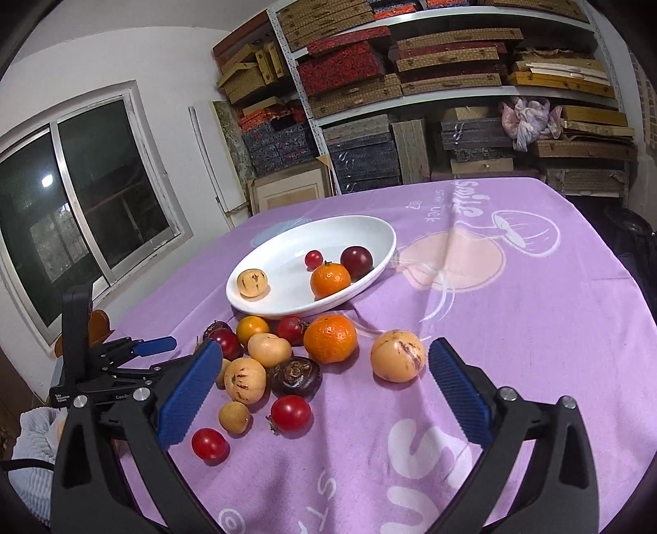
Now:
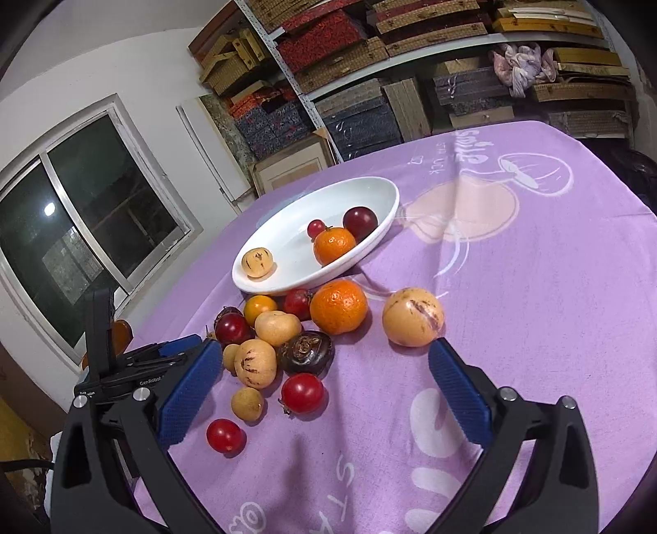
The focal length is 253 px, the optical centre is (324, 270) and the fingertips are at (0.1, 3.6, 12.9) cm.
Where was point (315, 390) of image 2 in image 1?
[303, 411]
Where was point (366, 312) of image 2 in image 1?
[355, 347]
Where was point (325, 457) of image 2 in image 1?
[306, 473]
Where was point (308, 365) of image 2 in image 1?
[298, 388]
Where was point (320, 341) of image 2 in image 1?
[310, 367]
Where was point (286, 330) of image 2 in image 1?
[279, 353]
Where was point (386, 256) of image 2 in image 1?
[377, 297]
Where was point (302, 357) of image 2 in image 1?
[293, 380]
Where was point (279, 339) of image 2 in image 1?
[271, 361]
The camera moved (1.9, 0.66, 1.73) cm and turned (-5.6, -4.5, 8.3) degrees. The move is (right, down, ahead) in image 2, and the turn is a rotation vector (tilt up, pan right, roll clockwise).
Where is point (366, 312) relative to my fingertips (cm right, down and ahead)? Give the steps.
In image 1: (355, 347)
Lens distortion: too large to triangulate
Depth by eye ≈ 20.4 cm
Right of the camera ≈ 3.5 cm
Down from the camera ≈ 3.5 cm
From the fingertips = (right, down, depth) - fingertips = (3.5, 3.5, 20.4) - (0.1, 3.6, 12.9) = (3.4, -0.1, 7.5) cm
Would closing now pinch that exact spot? no
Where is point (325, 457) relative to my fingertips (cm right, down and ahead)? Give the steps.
In image 1: (306, 473)
Lens distortion: too large to triangulate
Depth by eye ≈ 13.5 cm
Right of the camera ≈ 0.1 cm
Down from the camera ≈ 12.5 cm
From the fingertips = (right, down, depth) - fingertips = (0.1, 12.5, 13.5) - (0.1, 3.6, 12.9) = (0.0, 8.9, 0.6) cm
Would closing now pinch that exact spot? no
